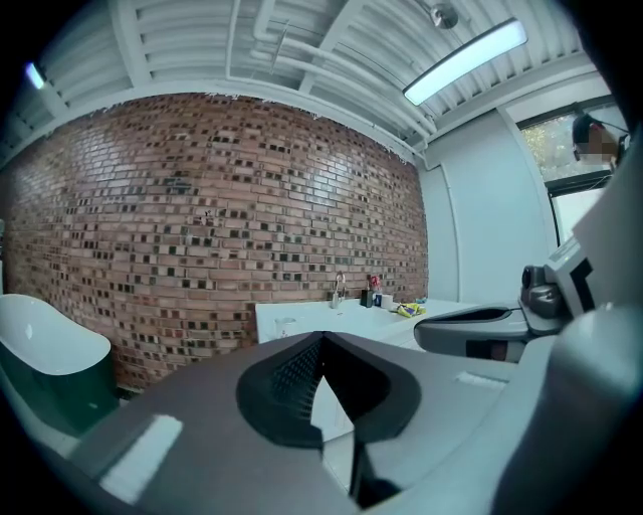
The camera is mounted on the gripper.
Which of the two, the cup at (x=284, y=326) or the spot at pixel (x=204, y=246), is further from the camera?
the spot at pixel (x=204, y=246)
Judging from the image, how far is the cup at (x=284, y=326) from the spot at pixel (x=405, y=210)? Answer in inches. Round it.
approximately 66 in
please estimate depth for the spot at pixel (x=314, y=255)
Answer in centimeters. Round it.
approximately 103 cm
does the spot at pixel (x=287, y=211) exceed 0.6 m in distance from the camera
yes
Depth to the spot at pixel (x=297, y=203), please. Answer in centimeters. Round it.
approximately 100 cm
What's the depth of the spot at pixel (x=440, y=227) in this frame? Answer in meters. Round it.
approximately 1.56 m
